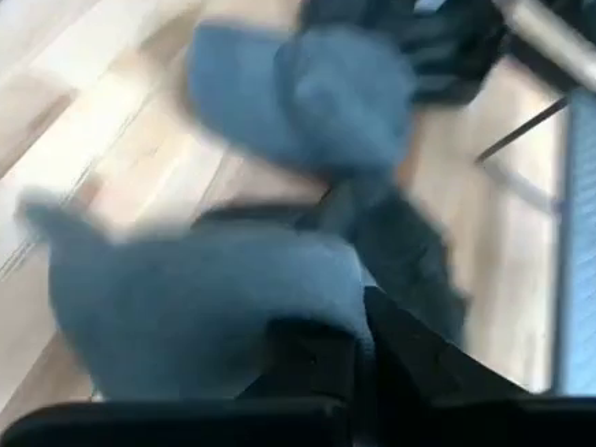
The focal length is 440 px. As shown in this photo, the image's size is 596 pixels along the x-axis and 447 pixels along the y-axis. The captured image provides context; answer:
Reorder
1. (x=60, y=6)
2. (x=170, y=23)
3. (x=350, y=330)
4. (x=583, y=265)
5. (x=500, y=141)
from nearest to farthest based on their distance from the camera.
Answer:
(x=350, y=330)
(x=583, y=265)
(x=60, y=6)
(x=170, y=23)
(x=500, y=141)

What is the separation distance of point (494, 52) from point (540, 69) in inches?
8.76

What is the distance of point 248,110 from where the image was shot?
0.396 m

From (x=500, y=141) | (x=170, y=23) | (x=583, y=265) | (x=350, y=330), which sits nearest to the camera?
(x=350, y=330)

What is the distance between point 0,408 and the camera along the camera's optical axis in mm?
271

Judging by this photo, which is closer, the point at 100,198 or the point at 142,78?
the point at 100,198

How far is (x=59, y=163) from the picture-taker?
1.121 ft

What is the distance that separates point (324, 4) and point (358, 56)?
0.367ft

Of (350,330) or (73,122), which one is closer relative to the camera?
(350,330)

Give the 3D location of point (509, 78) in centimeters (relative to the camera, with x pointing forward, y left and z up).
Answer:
(65.3, -31.9, 21.9)

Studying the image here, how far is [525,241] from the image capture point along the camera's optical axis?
52.6 cm

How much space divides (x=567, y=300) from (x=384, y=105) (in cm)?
24.4

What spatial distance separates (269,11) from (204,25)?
116 mm

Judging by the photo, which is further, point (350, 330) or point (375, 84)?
point (375, 84)

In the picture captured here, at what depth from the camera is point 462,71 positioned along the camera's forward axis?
53.3cm

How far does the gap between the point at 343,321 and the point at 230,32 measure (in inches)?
15.46

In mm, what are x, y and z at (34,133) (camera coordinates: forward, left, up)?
(343, 199, 68)

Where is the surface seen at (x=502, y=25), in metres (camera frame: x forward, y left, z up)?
(0.557, -0.264, 0.255)

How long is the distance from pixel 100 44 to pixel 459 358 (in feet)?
1.390

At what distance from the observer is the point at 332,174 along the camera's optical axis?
1.311ft

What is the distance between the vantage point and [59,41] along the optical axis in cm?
38.1

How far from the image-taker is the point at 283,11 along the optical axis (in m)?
0.508

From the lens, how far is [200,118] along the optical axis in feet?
1.300
